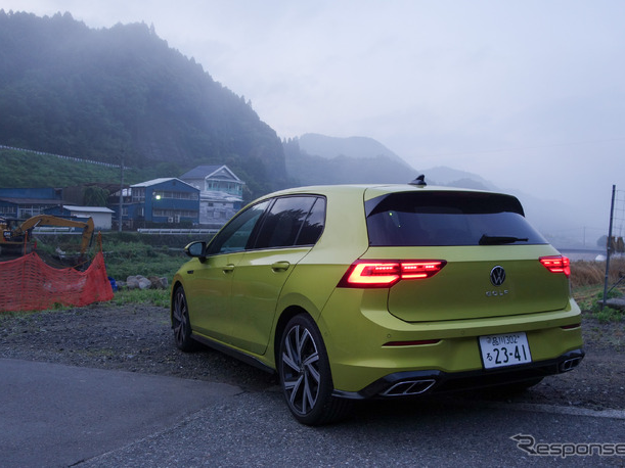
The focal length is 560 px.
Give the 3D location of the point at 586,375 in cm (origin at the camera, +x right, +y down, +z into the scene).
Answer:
(239, 123, 485)

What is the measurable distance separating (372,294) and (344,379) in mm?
542

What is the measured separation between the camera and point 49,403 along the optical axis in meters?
4.36

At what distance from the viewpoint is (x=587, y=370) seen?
16.5ft

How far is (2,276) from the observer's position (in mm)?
11972

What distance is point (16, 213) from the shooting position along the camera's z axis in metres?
55.9

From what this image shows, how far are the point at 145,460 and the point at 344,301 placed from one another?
56.7 inches

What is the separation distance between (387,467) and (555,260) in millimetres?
1809

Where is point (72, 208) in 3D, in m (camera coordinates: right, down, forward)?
(-24.19, -2.52, 56.41)

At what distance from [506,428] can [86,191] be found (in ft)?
211

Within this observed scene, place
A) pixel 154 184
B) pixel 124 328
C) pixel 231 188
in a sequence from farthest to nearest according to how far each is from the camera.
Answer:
pixel 231 188
pixel 154 184
pixel 124 328

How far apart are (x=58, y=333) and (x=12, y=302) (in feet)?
16.3

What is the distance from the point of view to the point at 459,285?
3.33 meters

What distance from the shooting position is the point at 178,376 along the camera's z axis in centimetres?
524

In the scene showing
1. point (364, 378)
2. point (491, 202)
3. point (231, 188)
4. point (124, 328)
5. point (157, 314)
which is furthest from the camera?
point (231, 188)

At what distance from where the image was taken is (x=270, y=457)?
3.16 metres

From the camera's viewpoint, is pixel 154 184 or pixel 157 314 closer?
pixel 157 314

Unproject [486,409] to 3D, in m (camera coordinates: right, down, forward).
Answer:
(1.22, 1.23, 3.91)

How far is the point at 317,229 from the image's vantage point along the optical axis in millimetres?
3906

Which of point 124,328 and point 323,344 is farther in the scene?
point 124,328

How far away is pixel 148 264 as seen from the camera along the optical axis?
38.1 metres

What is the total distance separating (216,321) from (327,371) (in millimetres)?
1947

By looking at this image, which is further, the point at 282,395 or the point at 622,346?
the point at 622,346
